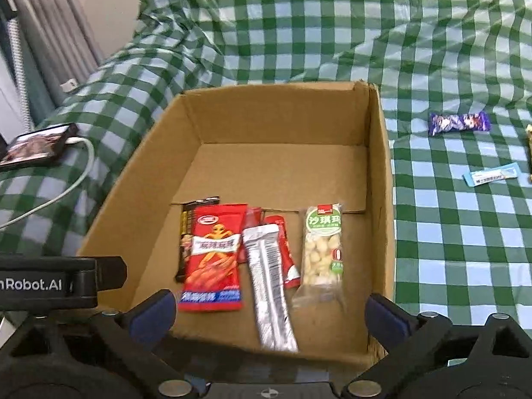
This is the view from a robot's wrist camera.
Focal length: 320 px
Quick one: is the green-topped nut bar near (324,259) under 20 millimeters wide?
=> No
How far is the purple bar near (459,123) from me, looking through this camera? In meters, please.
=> 0.442 meters
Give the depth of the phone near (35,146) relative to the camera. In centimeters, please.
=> 35.2 centimeters
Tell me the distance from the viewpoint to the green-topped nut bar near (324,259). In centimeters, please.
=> 30.2 centimeters
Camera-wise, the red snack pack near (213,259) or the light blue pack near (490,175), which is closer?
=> The red snack pack
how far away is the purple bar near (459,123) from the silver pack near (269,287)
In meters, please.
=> 0.402 meters
